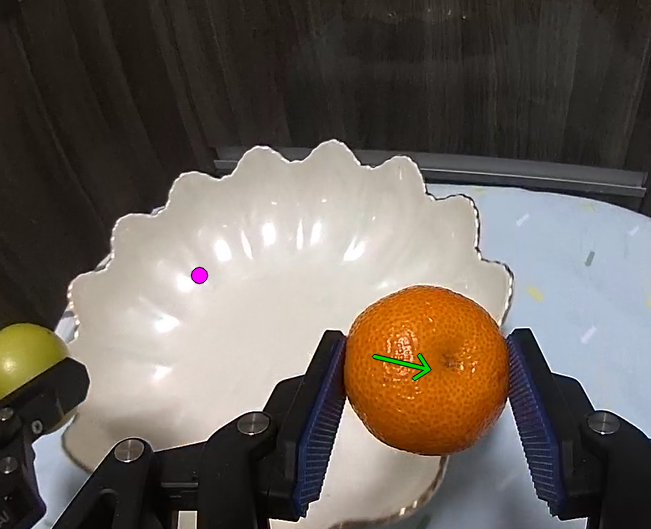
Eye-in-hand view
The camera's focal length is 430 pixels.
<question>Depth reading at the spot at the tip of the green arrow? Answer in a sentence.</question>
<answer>By my estimate, the spot at the tip of the green arrow is 0.098 m from the camera.</answer>
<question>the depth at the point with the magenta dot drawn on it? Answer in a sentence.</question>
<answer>The point with the magenta dot drawn on it appears at a camera distance of 0.333 m.</answer>
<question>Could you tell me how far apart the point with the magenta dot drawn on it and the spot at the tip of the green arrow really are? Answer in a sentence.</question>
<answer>distance from the point with the magenta dot drawn on it to the spot at the tip of the green arrow is roughly 0.266 m</answer>
